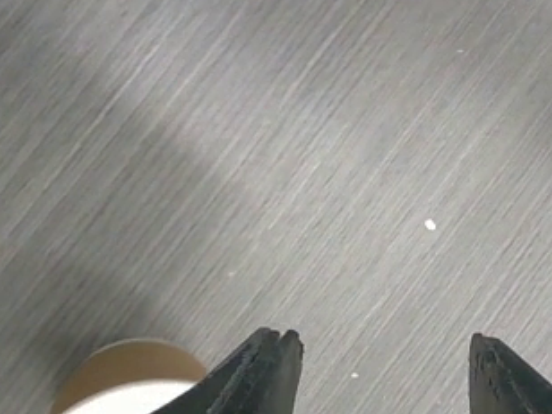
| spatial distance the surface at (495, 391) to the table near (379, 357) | 23 cm |
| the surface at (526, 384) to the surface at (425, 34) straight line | 24 cm |
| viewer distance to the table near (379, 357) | 33 cm |
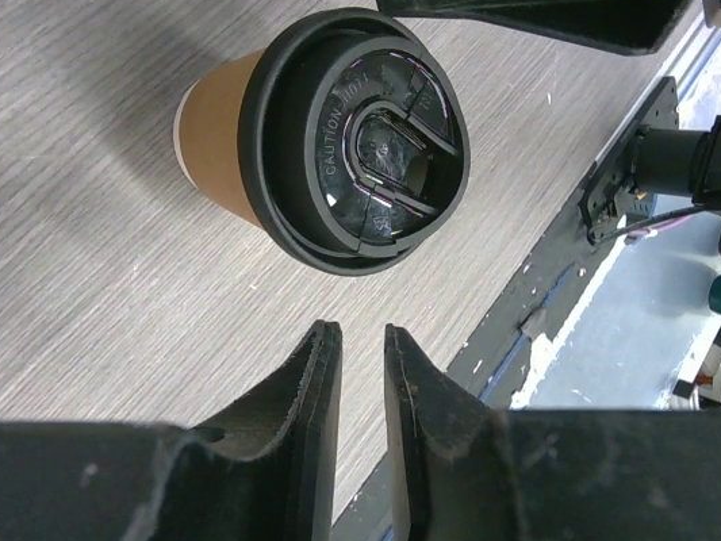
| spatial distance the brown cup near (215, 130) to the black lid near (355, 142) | 5 cm |
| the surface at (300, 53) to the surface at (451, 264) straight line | 24 cm |
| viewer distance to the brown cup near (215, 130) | 18 cm |
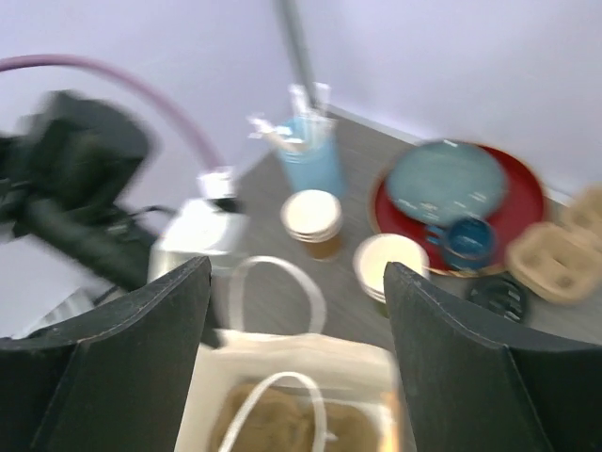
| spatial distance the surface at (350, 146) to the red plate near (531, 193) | 38 cm |
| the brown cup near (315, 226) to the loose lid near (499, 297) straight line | 29 cm |
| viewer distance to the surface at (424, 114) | 77 cm |
